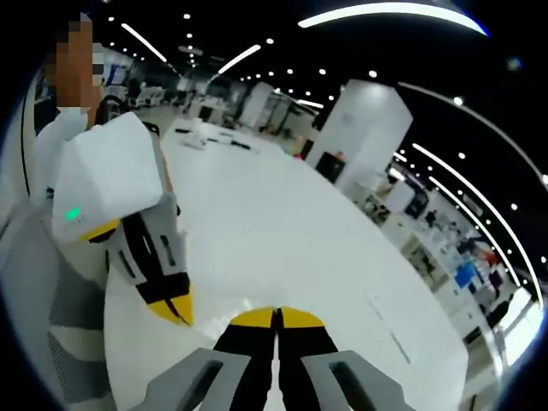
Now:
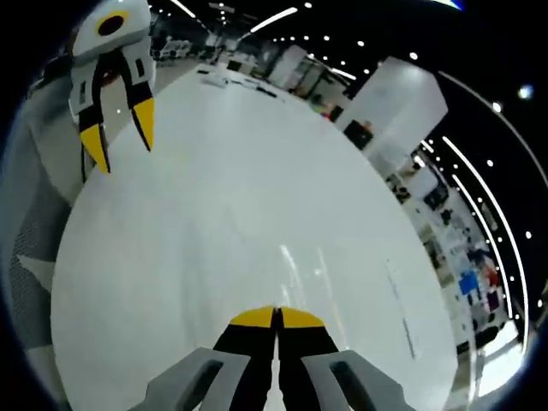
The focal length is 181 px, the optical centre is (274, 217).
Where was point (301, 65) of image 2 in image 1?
[269, 101]
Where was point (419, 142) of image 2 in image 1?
[391, 156]
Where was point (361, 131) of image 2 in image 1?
[334, 161]
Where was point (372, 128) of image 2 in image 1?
[343, 157]
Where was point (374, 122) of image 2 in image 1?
[345, 150]
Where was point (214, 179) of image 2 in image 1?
[214, 257]
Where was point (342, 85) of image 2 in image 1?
[310, 115]
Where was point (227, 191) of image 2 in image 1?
[227, 266]
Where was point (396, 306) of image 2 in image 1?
[382, 325]
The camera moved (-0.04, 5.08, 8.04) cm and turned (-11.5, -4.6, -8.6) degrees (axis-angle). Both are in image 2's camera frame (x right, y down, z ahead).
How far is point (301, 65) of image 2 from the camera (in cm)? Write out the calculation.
Match in image 1: (269, 101)
Lens distortion: too large to triangulate
Depth ≈ 326.5 cm
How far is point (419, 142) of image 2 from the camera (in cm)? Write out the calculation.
Match in image 1: (391, 156)
Lens distortion: too large to triangulate
Depth ≈ 203.3 cm
